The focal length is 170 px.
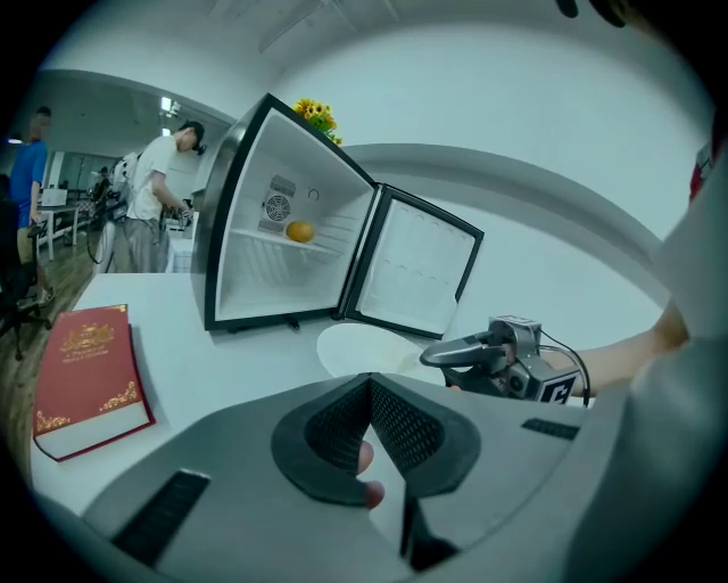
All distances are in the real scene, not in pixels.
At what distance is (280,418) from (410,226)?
576mm

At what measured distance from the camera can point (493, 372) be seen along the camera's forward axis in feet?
0.58

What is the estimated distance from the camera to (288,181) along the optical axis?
0.47 meters

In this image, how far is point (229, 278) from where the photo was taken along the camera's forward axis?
0.43m

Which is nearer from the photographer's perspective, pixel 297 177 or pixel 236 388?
pixel 236 388

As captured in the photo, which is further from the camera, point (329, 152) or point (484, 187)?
point (484, 187)

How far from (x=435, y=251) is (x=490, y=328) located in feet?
1.34

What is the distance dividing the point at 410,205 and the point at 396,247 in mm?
147

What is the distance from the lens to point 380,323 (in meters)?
0.57

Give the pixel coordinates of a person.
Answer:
(154,198)

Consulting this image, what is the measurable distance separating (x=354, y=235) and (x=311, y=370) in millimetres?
417

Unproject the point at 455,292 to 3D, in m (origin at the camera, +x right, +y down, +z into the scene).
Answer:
(0.335, 0.007, 0.601)

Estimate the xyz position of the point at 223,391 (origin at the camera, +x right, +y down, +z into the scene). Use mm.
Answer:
(-231, 164, 207)

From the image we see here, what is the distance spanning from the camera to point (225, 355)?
0.27m

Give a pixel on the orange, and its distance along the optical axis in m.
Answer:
[300,230], 0.458 m

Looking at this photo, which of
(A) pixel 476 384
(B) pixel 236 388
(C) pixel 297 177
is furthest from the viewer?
(C) pixel 297 177

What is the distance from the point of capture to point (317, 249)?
483mm

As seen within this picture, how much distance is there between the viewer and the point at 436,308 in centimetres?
61.2

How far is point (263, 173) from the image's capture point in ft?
1.31
